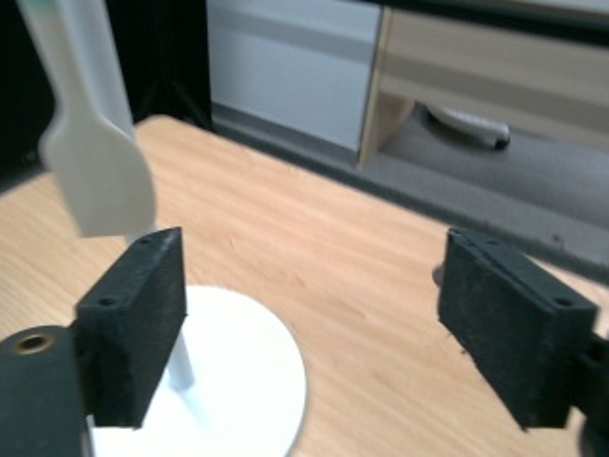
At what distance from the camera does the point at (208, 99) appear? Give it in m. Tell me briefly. Around 1.81 metres.
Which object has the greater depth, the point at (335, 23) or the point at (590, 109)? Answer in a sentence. The point at (335, 23), it's more distant.
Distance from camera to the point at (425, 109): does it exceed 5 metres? no
